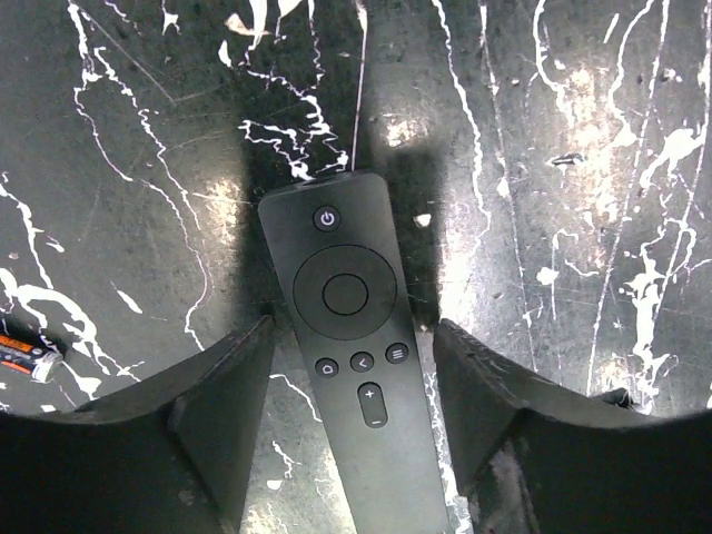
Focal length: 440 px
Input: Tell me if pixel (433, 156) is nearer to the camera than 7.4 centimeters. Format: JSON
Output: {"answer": false}
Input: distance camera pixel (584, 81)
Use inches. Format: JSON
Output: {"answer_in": 5.0}
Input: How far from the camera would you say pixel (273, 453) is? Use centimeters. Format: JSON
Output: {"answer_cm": 17.3}
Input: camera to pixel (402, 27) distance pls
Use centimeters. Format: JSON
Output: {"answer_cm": 11.9}
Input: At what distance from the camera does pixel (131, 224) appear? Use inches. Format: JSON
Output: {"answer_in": 5.4}
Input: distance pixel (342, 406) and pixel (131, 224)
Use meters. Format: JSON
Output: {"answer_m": 0.092}
